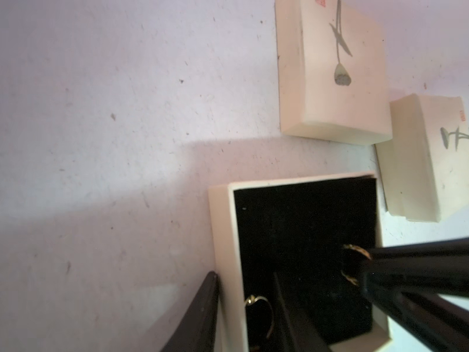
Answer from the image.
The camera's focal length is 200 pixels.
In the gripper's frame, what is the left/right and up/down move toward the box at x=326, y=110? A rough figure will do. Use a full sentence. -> In gripper coordinates, pointing the fingers straight at the box at x=326, y=110 calls for a shift of 2 inches to the right and 3 inches up.
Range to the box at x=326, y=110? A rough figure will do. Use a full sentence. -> The box at x=326, y=110 has a depth from the camera of 5 inches.
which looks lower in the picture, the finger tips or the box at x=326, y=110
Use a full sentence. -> In the picture, the finger tips appear lower than the box at x=326, y=110.
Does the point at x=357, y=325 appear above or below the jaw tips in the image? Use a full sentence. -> The point at x=357, y=325 appears below the jaw tips in the image.
